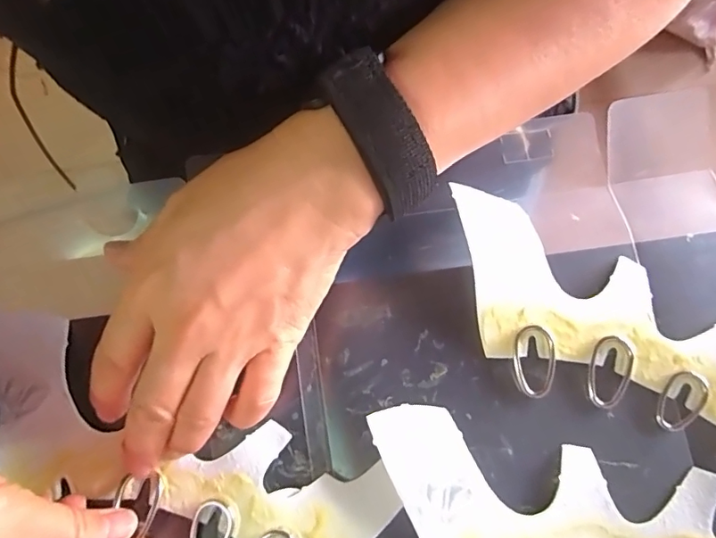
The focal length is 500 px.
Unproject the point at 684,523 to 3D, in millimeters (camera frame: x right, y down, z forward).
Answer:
(145, 113, 212)

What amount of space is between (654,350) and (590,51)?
0.451ft

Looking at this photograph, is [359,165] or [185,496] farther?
[185,496]

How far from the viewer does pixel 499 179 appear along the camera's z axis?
266 millimetres

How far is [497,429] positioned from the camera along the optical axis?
23.1 centimetres

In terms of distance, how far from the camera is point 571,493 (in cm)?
21.9

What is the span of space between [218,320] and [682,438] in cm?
21.4

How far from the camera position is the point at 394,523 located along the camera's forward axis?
0.214 metres

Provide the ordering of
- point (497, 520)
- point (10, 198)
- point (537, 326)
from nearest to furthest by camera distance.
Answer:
point (497, 520)
point (537, 326)
point (10, 198)

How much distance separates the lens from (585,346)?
233 mm

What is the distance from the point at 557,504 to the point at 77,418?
22.4cm

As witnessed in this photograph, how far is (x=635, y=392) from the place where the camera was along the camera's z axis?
229 mm

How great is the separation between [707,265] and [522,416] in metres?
0.120

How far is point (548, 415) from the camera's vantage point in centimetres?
23.1

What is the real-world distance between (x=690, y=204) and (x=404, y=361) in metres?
0.170

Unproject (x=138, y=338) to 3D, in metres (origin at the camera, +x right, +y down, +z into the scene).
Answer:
(-0.084, 0.027, 0.198)

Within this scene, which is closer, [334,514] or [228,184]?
[228,184]

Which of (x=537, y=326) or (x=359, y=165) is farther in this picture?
(x=537, y=326)

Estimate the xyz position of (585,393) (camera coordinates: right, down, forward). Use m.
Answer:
(0.109, 0.060, 0.232)

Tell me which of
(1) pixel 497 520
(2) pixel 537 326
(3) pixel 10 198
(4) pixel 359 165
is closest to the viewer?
(4) pixel 359 165

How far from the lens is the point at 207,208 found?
187mm

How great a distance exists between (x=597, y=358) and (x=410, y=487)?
4.19 inches

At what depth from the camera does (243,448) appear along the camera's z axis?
234 millimetres
